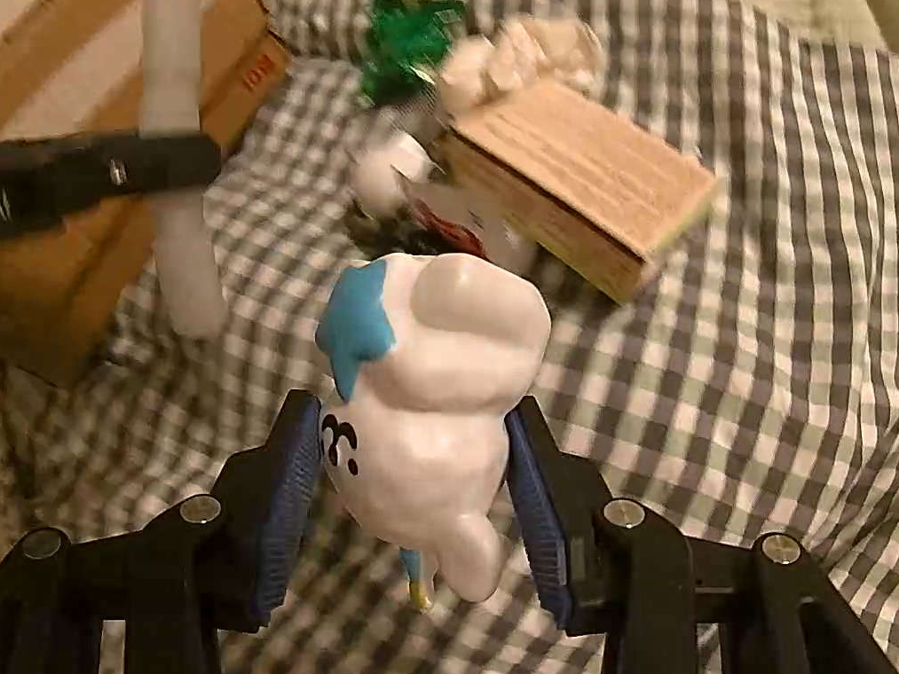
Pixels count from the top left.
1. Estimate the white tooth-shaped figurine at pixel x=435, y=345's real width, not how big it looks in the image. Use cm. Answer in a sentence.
I'd say 3.7 cm.
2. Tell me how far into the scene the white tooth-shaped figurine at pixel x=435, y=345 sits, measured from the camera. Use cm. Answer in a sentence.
It's 10.0 cm away.
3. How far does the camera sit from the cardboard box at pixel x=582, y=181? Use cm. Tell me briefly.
Close to 20.6 cm.
